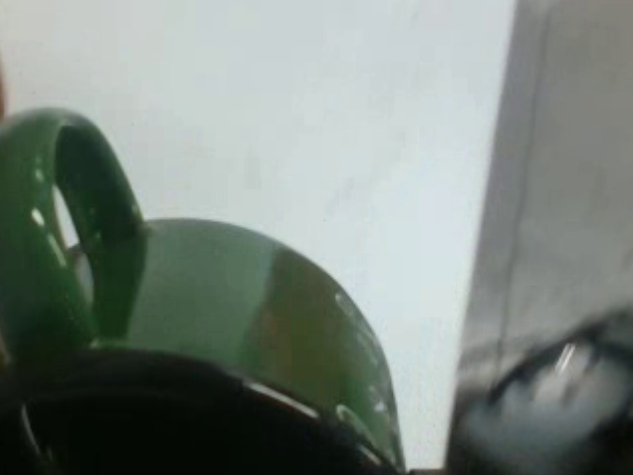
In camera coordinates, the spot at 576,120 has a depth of 123.2 cm.
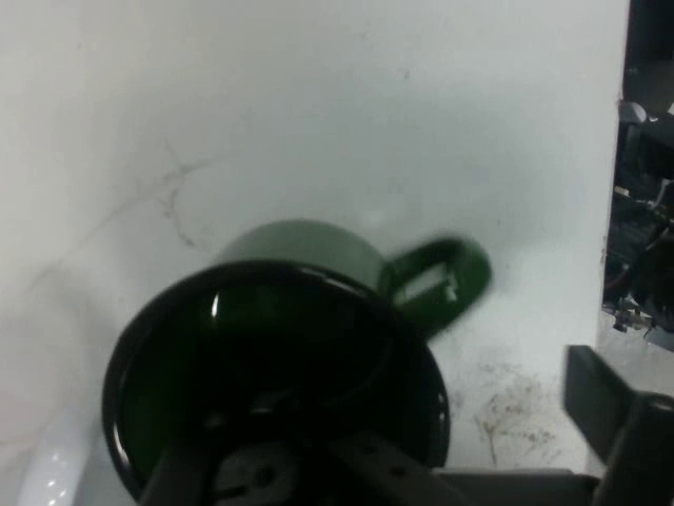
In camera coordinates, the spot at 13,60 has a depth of 23.2 cm.
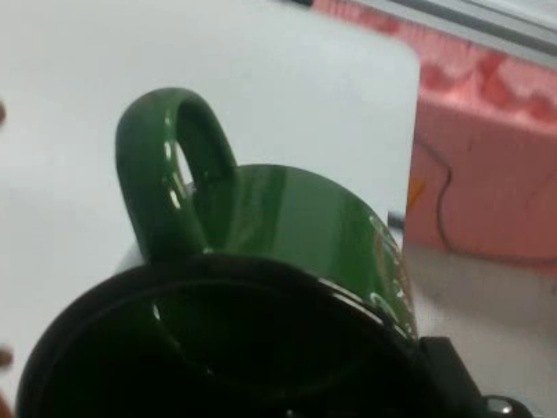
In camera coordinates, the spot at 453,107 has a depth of 116.6 cm.
